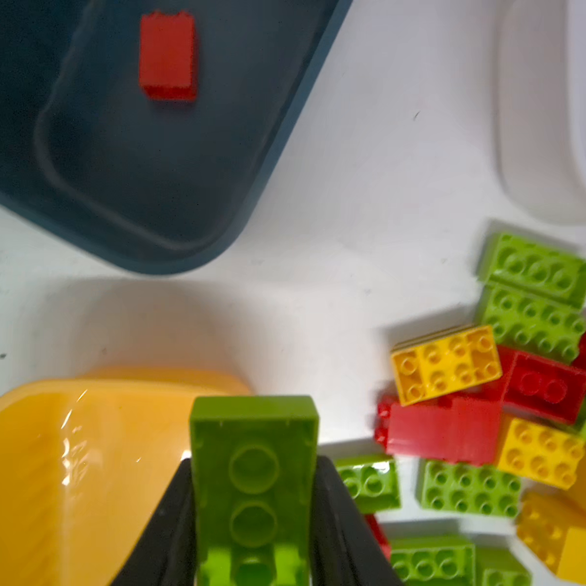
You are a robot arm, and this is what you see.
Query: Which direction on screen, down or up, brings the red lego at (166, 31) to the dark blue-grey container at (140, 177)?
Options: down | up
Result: down
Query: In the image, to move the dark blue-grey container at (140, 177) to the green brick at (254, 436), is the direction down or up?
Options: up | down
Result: down
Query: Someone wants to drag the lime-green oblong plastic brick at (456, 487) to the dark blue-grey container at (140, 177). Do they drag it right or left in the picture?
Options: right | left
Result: left
